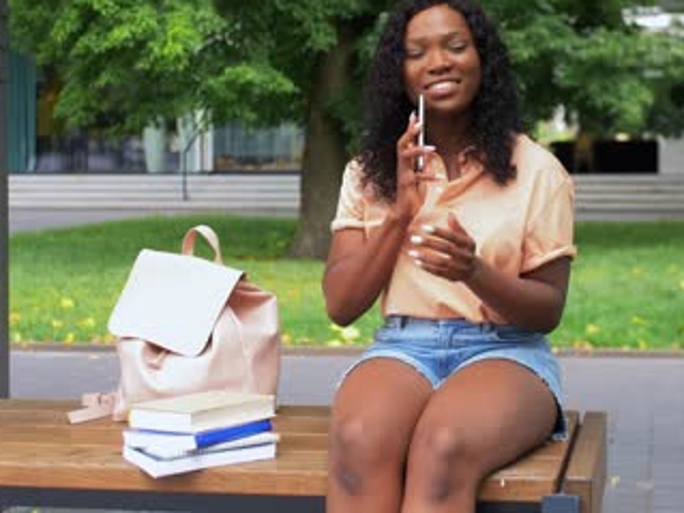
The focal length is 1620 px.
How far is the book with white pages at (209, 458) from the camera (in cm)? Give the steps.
Edge pixels: (125, 459), (276, 455)
Real size: about 33.9 cm
Apparent size = sqrt((276 - 125)^2 + (459 - 455)^2) = 151 px
Distance from the camera = focal length * real size / apparent size = 1620 * 33.9 / 151 = 363.7 cm
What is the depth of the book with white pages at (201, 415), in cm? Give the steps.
Edge pixels: (128, 423), (275, 401)
Real size: about 33.3 cm
Apparent size = sqrt((275 - 128)^2 + (423 - 401)^2) = 149 px
Distance from the camera = focal length * real size / apparent size = 1620 * 33.3 / 149 = 362.1 cm
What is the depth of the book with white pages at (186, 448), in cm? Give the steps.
Edge pixels: (123, 439), (279, 440)
Real size: about 35.1 cm
Apparent size = sqrt((279 - 123)^2 + (440 - 439)^2) = 156 px
Distance from the camera = focal length * real size / apparent size = 1620 * 35.1 / 156 = 364.5 cm
